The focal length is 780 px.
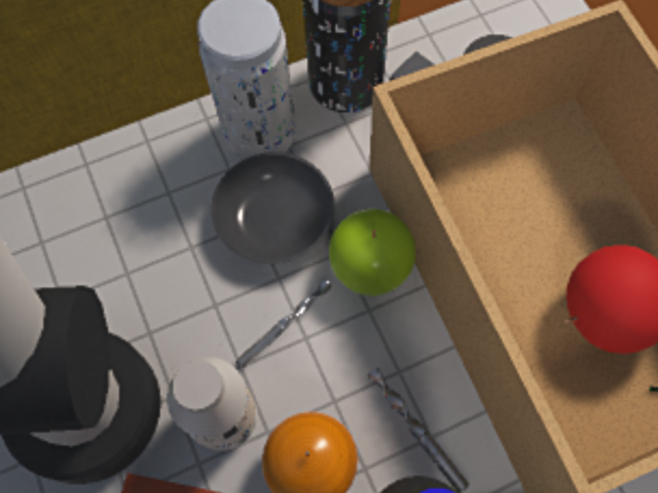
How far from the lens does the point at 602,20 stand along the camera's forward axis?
57.2 centimetres

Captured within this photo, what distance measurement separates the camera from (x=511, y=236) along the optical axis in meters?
0.63

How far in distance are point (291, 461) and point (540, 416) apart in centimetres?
16.3

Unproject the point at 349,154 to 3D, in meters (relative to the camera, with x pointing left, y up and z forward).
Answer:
(-0.018, 0.078, 0.662)

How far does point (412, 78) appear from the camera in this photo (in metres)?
0.55

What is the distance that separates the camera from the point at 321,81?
0.64 metres

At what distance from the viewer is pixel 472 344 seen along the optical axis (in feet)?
1.78

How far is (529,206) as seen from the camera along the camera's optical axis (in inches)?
25.06

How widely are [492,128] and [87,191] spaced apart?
0.34 m

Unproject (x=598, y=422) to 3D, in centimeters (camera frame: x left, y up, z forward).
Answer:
(-19.9, -12.9, 56.9)

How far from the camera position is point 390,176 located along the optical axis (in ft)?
1.95

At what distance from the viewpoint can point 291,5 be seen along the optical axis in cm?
111.3

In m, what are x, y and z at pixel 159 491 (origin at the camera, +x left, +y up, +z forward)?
(0.119, -0.173, 0.558)

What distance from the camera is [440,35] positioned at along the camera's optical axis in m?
0.71
